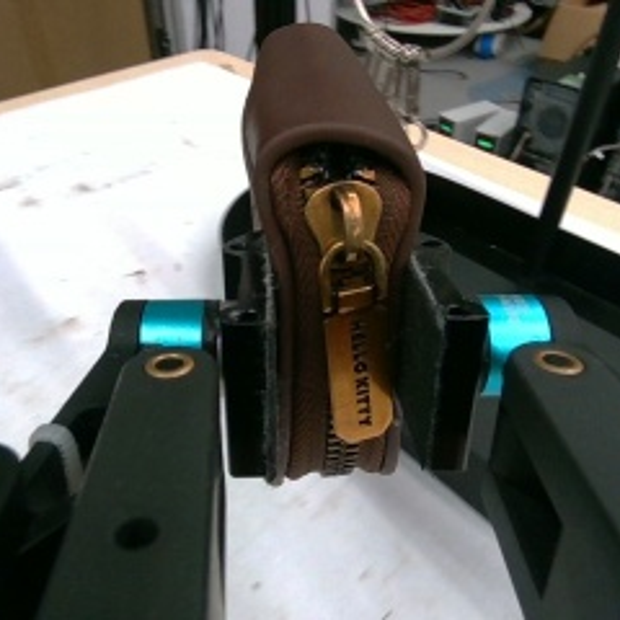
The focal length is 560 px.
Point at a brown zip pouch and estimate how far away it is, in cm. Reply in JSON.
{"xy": [329, 156], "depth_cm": 9.1}
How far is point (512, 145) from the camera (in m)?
1.520
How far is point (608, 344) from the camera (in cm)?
27.6
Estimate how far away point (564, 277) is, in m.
0.307
